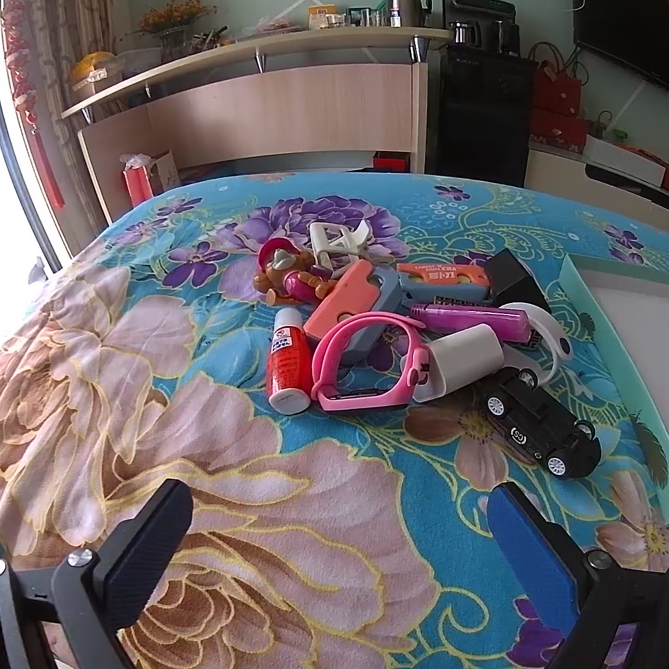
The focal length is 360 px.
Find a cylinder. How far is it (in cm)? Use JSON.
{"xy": [464, 361], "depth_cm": 16.8}
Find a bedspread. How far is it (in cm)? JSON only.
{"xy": [111, 376], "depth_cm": 21.9}
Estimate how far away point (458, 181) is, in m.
0.408
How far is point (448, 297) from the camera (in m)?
0.240
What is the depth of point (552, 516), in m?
0.142
